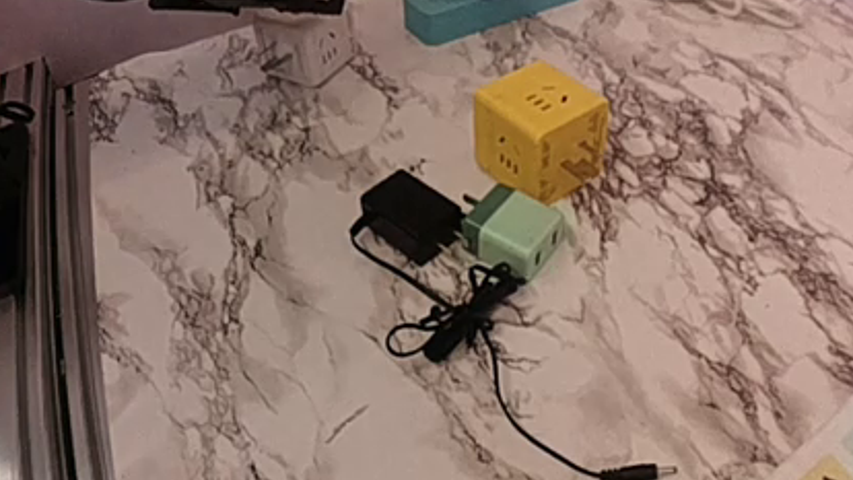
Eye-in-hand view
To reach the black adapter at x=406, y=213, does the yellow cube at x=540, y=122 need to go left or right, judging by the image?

left

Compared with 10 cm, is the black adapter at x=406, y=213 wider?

no

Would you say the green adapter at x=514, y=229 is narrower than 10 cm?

yes

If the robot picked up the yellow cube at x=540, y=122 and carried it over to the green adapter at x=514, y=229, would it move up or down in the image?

down

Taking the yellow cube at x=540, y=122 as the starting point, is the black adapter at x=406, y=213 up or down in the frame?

down

